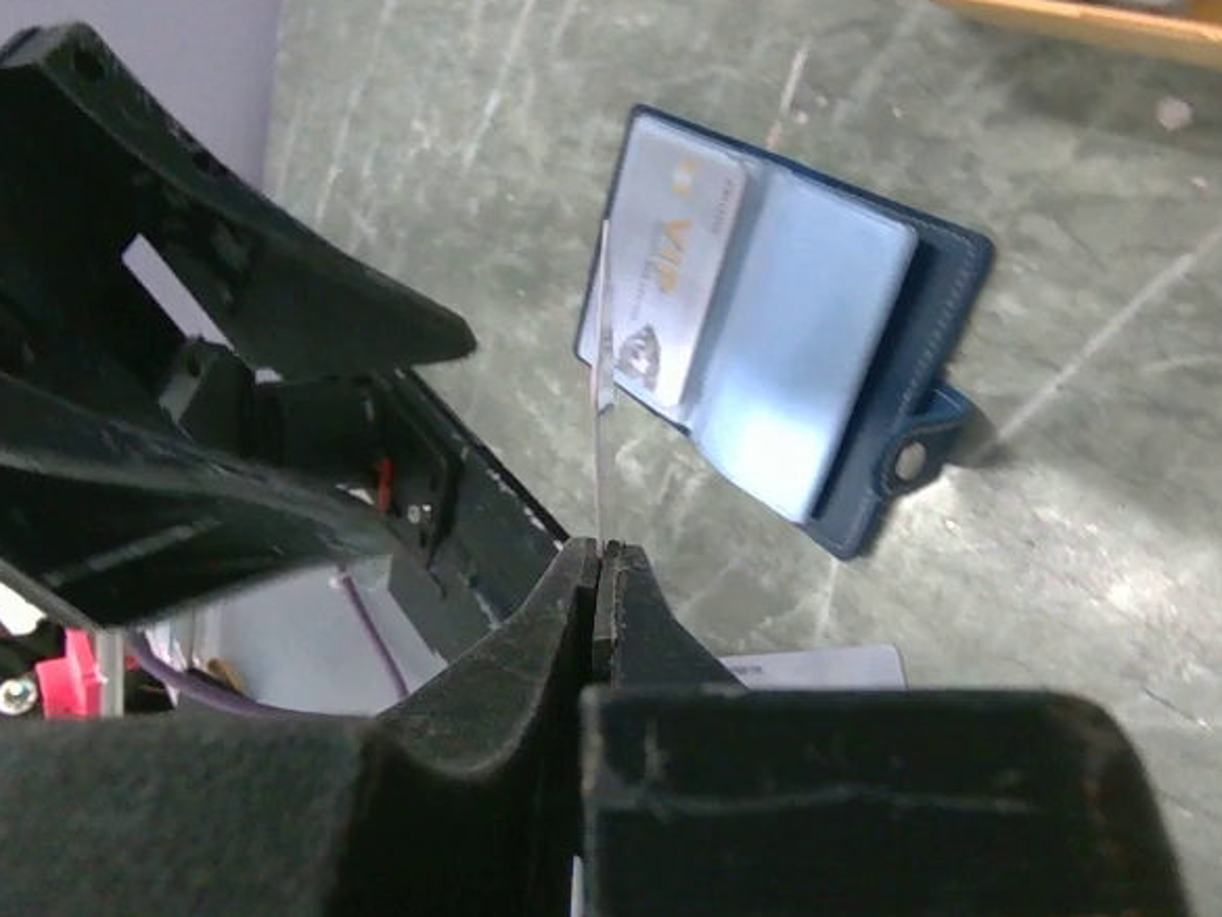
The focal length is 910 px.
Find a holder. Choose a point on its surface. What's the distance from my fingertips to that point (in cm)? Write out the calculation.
Where the fingertips would meet: at (608, 564), depth ≈ 14.9 cm
Holder: at (819, 361), depth ≈ 27.0 cm
Ahead = object depth − fingertip depth = 27.0 − 14.9 = 12.1 cm
Right of the fingertips ≈ 5.8 cm
Down from the fingertips ≈ -4.5 cm
Distance = √(ahead² + right² + down²) = √(12.1² + 5.8² + (-4.5)²) = 14.2 cm
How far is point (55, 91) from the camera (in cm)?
21.2
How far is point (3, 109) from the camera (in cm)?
20.9
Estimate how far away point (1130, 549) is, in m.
0.218
